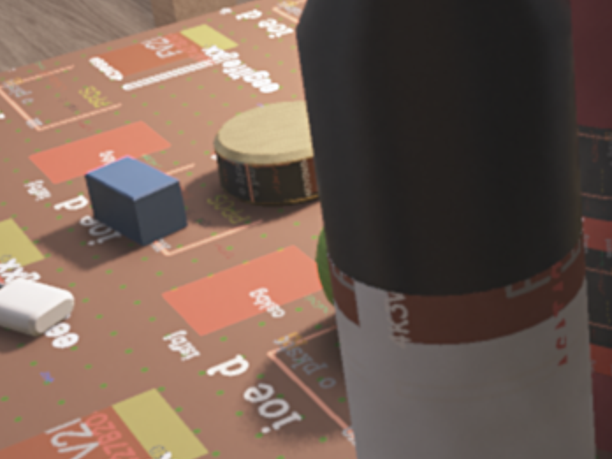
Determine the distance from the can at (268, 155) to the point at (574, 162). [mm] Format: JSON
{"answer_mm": 410}
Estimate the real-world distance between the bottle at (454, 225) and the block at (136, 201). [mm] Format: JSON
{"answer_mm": 417}
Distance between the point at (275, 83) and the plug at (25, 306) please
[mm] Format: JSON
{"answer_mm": 333}
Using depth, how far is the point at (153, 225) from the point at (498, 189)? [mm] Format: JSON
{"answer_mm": 435}
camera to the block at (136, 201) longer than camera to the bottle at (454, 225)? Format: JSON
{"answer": true}
